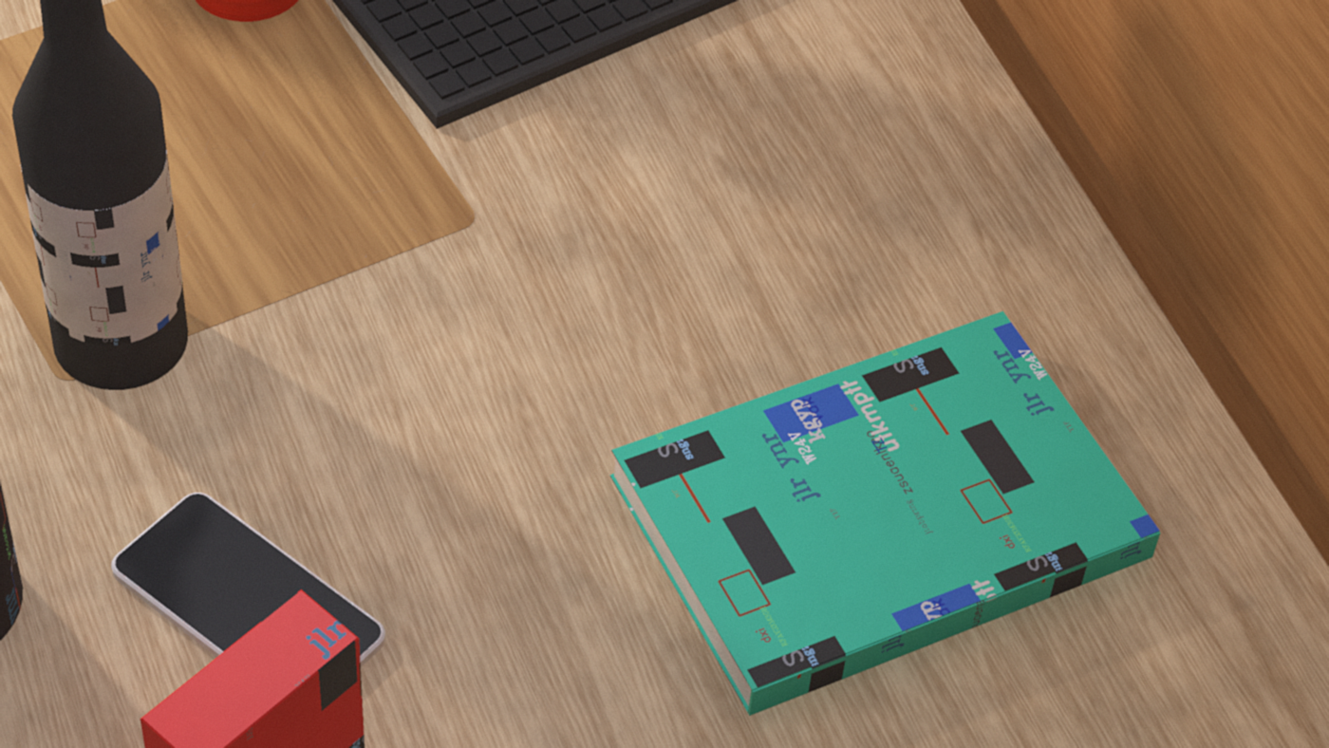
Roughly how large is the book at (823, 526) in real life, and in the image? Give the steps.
Real size ~ 25.0 cm
Opposite edges: (674, 585), (1083, 424)
Size in pixels = sqrt((1083 - 674)**2 + (585 - 424)**2) = 440 px
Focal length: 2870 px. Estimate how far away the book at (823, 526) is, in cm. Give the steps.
Distance = focal length * real size / size in pixels = 2870 * 25.0 / 440 = 163.1 cm
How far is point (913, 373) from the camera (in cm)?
161.1
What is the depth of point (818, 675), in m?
1.49
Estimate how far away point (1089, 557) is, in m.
1.54
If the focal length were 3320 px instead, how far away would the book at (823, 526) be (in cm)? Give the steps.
Distance = focal length * real size / size in pixels = 3320 * 25.0 / 440 = 188.6 cm
